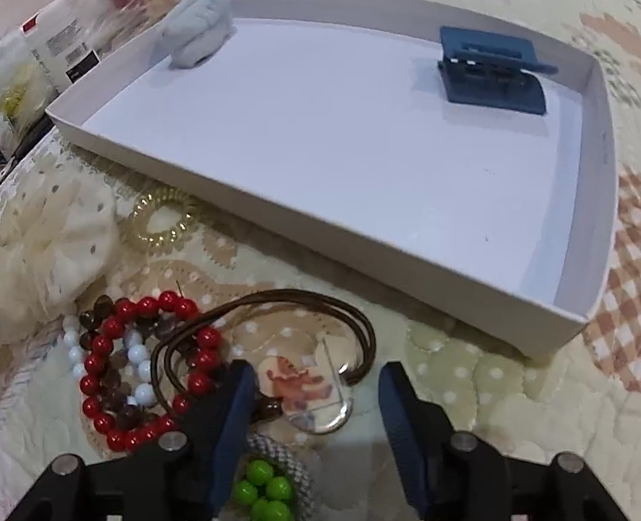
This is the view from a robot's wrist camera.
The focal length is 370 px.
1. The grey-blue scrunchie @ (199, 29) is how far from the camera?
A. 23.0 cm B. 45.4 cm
A.
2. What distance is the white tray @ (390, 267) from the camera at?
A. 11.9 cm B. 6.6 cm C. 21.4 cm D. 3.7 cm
A.
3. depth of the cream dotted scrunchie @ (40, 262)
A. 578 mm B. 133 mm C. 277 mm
B.
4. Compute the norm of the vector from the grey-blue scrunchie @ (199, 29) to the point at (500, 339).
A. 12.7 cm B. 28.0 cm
B.
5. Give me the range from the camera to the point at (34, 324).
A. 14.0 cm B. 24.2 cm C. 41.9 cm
A.
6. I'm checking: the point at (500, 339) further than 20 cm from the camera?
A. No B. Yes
A.
